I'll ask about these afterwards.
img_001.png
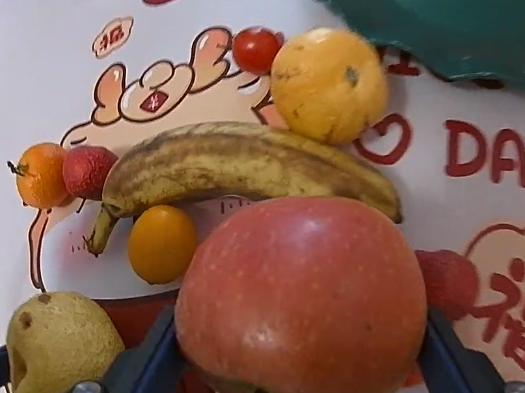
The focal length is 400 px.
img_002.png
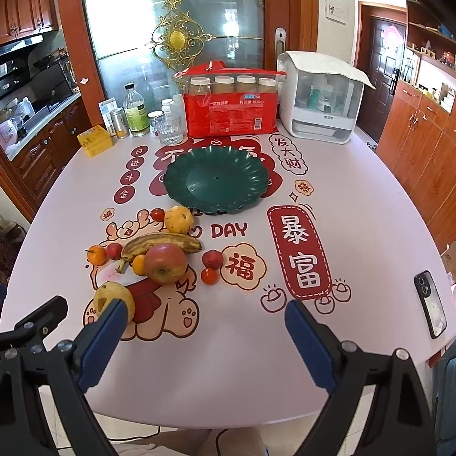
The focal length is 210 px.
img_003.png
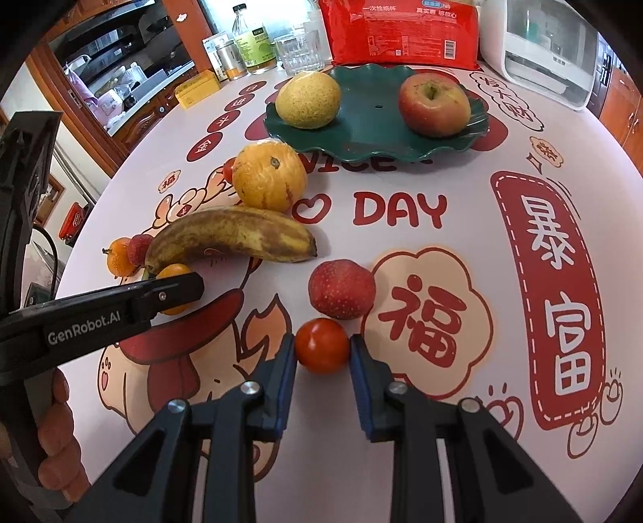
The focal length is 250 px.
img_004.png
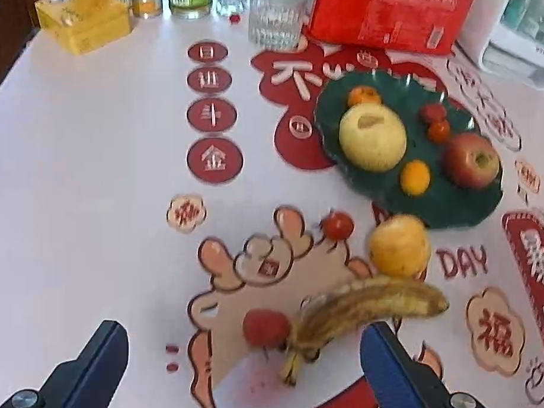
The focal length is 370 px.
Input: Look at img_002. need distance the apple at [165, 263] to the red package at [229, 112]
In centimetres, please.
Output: They're about 48.9 cm apart.
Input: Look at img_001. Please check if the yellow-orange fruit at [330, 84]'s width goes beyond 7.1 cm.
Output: No
